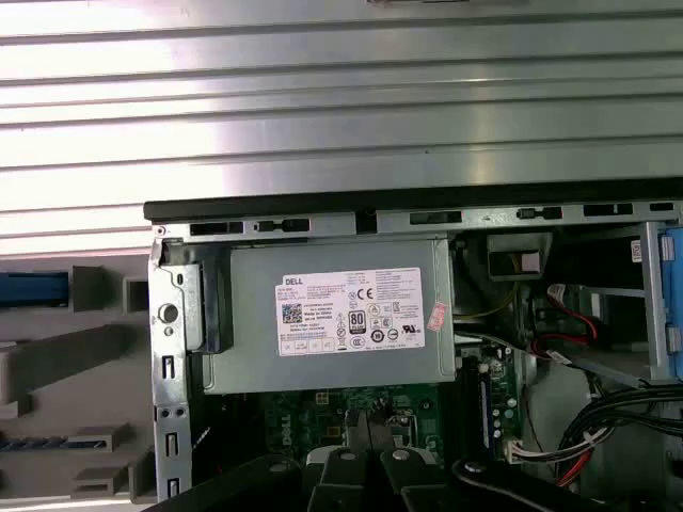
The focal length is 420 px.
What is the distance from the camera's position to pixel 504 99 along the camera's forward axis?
1.279 feet

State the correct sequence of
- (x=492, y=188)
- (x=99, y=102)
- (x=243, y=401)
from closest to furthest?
1. (x=492, y=188)
2. (x=243, y=401)
3. (x=99, y=102)

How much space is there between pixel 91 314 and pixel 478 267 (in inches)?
13.59

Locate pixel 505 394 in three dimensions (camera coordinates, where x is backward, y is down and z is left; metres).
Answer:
(-0.362, 0.115, -0.141)

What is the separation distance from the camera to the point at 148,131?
0.381 m

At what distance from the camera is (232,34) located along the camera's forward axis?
0.385 metres

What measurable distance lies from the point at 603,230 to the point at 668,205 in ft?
0.151

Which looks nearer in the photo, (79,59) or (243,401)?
(243,401)

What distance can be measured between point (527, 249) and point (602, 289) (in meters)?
0.081

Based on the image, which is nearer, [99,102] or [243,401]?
[243,401]

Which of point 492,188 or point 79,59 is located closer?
point 492,188

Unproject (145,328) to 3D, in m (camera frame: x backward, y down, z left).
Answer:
(-0.371, 0.060, 0.173)

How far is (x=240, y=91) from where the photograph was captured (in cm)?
38.4

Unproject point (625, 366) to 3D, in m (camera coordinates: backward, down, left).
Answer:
(-0.253, 0.064, -0.172)

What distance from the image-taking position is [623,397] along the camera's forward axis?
0.302 meters

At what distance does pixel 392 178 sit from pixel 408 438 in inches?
8.99

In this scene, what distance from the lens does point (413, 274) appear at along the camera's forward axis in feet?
0.735

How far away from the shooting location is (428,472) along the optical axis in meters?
0.102

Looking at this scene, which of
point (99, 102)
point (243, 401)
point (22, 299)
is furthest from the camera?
point (99, 102)

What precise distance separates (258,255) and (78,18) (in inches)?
13.20

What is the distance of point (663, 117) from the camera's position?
0.392 metres

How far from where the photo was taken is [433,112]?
38.8cm

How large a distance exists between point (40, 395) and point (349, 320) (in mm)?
315
